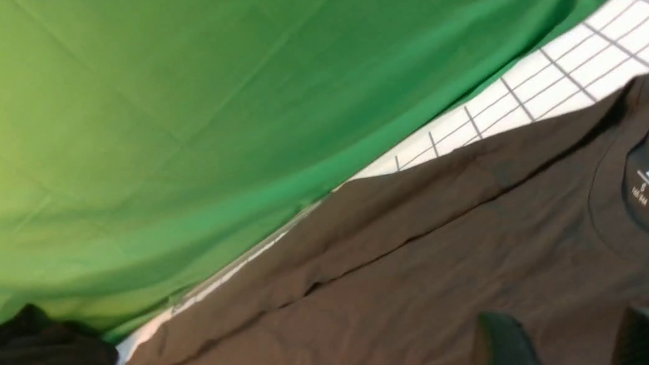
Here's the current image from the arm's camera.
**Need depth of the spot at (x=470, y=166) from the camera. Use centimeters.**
That's 52.4 centimeters.

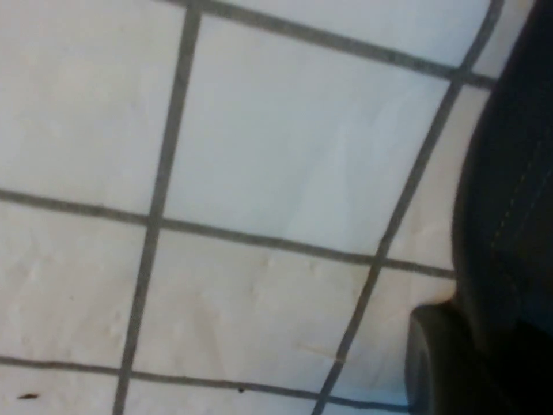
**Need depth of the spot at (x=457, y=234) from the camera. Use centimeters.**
That's 11.2 centimeters.

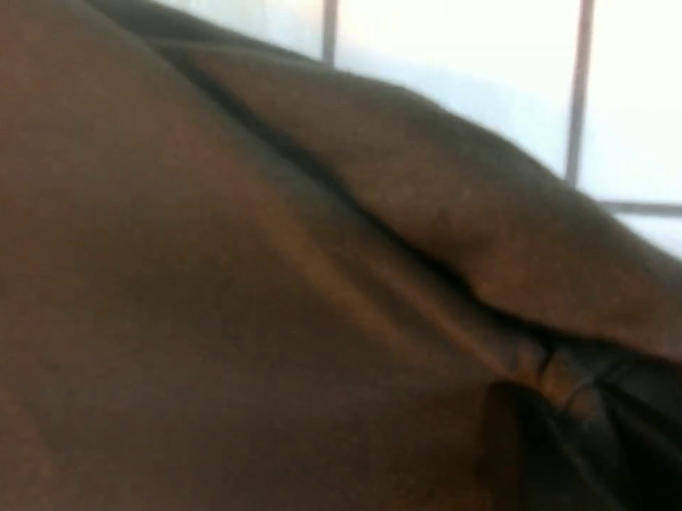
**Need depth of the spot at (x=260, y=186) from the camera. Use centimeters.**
That's 11.2 centimeters.

